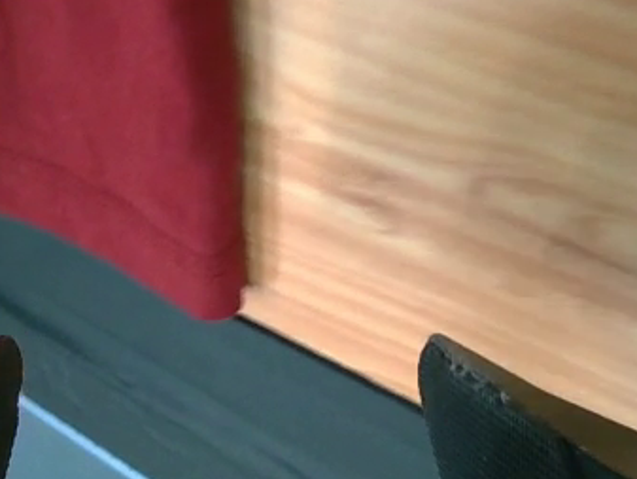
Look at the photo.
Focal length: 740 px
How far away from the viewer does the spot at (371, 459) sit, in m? It's 0.232 meters away.
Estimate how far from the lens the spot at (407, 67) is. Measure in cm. I'd say 16.2 centimeters.
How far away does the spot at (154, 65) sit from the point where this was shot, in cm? It's roughly 18.5 centimeters from the lens.
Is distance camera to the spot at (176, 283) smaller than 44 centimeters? Yes.
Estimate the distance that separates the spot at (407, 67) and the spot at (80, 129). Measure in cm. Around 10.8 centimeters.
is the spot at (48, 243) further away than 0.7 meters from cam No.
